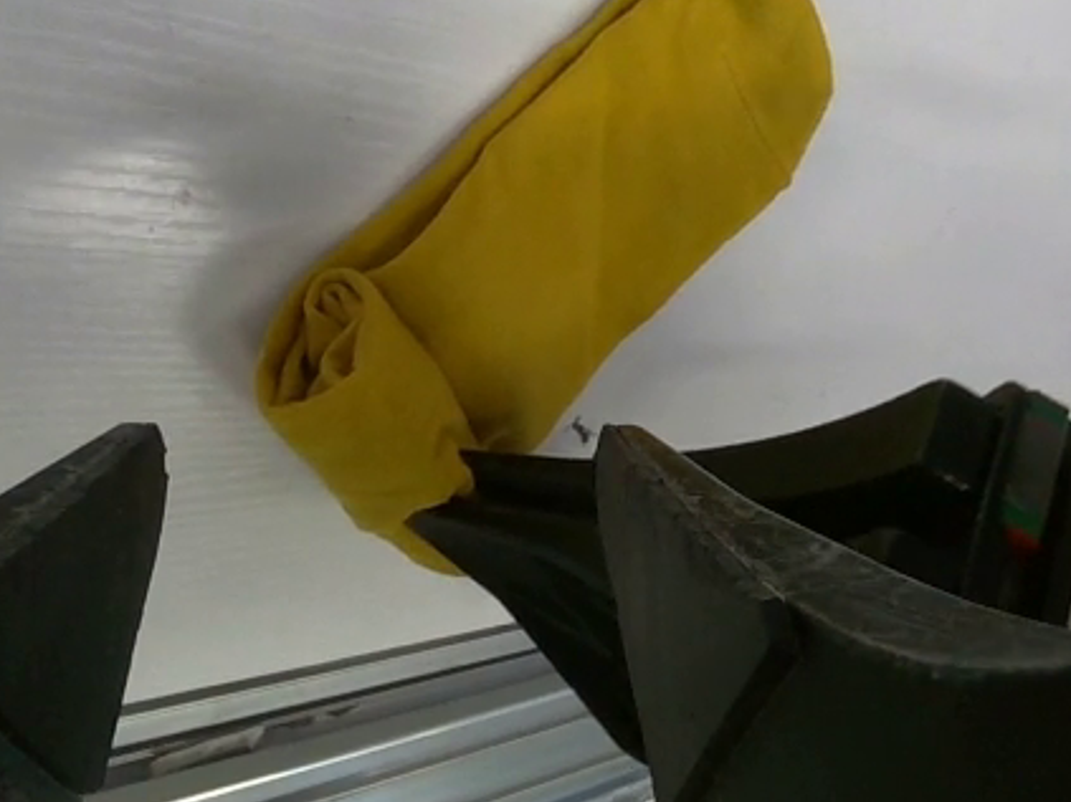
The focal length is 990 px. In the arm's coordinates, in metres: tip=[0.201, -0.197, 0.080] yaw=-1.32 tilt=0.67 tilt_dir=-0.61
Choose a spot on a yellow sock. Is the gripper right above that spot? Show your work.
Yellow sock: pixel (457, 322)
Where the gripper would land: (204, 276)
Gap right in the image ≈ 0.057 m
Gap up in the image ≈ -0.023 m
Image right, in the arm's axes = (cos(yaw), sin(yaw)) = (cos(-1.32), sin(-1.32)) = (0.248, -0.969)
Image up, in the arm's axes = (-sin(yaw), cos(yaw)) = (0.969, 0.248)
Move = gap right × image right + gap up × image up = 0.057 × (0.248, -0.969) + (-0.023) × (0.969, 0.248) = (-0.008, -0.061) m
Target = tip + move = (0.201, -0.197) + (-0.008, -0.061) = (0.193, -0.258) m
Length of the move = √((-0.008)² + (-0.061)²) = 0.062 m
Lined up (within 0.02 m)? 0.062 ≥ 0.02, so no
